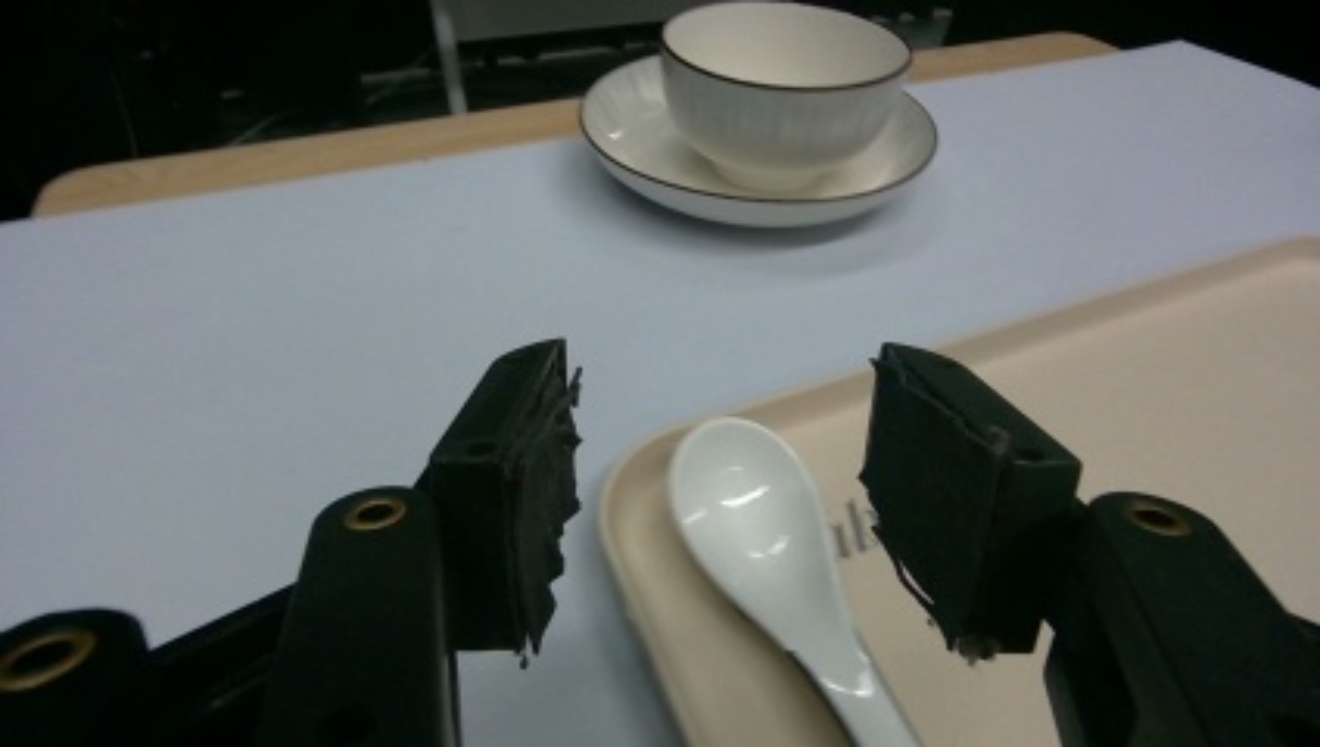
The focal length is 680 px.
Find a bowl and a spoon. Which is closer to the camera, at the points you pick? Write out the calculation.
Bowl: at (798, 110), depth ≈ 27.4 cm
Spoon: at (745, 499), depth ≈ 20.6 cm
Comparison: 20.6 < 27.4
Closer to the camera: spoon
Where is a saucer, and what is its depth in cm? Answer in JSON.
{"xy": [686, 191], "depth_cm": 29.0}
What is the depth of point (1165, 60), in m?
0.510
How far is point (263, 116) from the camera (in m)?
1.786
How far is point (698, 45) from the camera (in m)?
0.336
